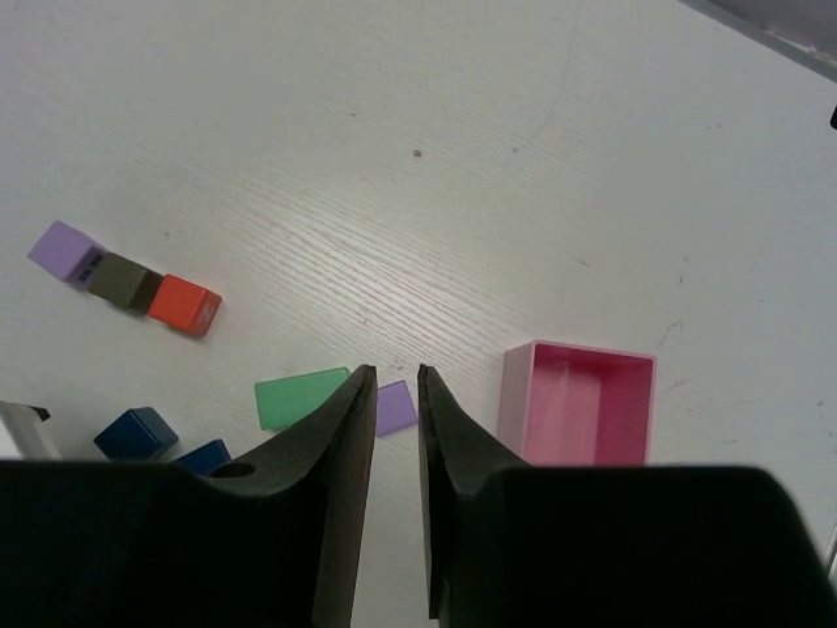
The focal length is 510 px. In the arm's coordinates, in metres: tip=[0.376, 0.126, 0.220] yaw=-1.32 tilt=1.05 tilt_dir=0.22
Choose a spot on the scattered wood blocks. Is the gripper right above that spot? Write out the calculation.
Scattered wood blocks: at (304, 398)
Where the gripper would land: (392, 393)
Error right in the picture ≈ -0.056 m
Error up in the picture ≈ -0.004 m
Picture right, in the arm's axes = (cos(yaw), sin(yaw)) = (cos(-1.32), sin(-1.32)) = (0.248, -0.969)
Picture up, in the arm's axes = (-sin(yaw), cos(yaw)) = (0.969, 0.248)
Move = error right × picture right + error up × picture up = -0.056 × (0.248, -0.969) + (-0.004) × (0.969, 0.248) = (-0.018, 0.053) m
Goal = tip + move = (0.376, 0.126) + (-0.018, 0.053) = (0.358, 0.179) m
Distance to move = √((-0.018)² + 0.053²) = 0.056 m
Lined up (within 0.02 m)? 0.056 ≥ 0.02, so no
